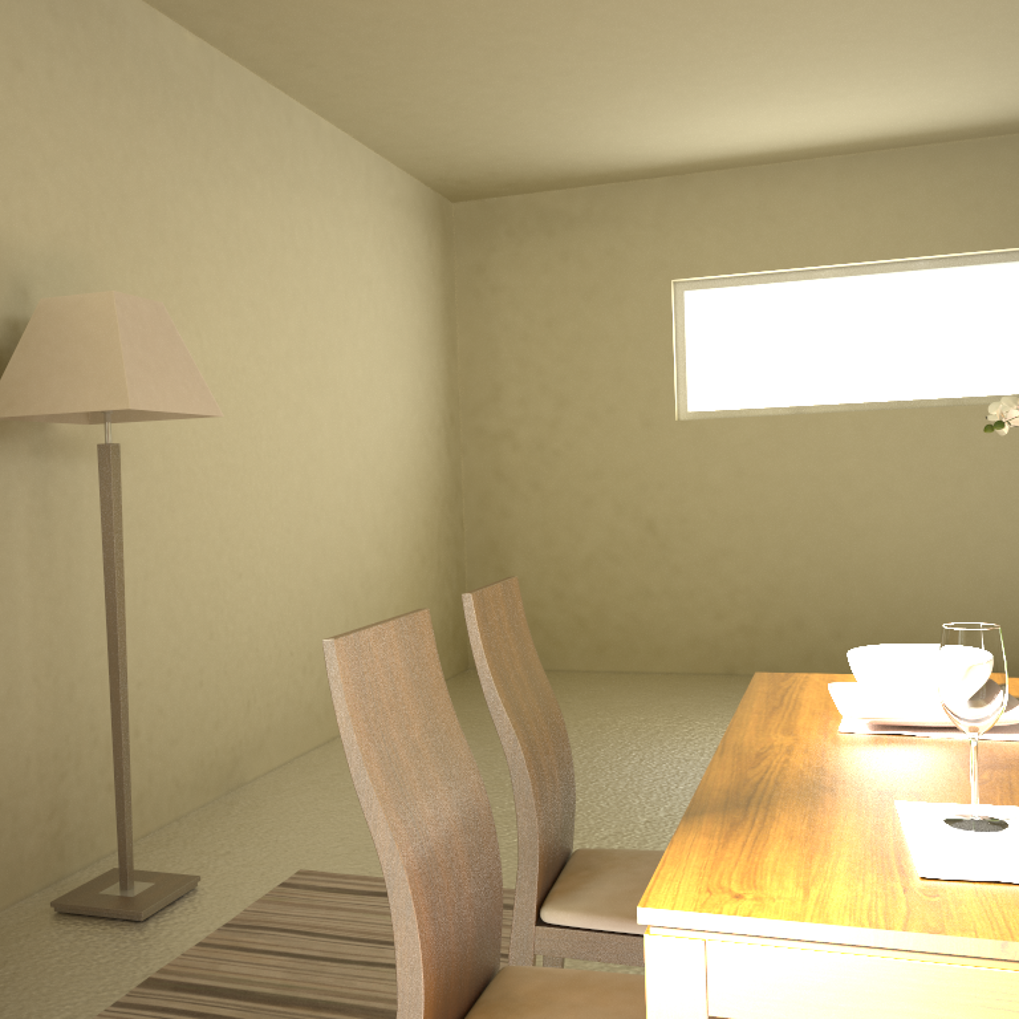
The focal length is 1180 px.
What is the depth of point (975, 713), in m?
1.33
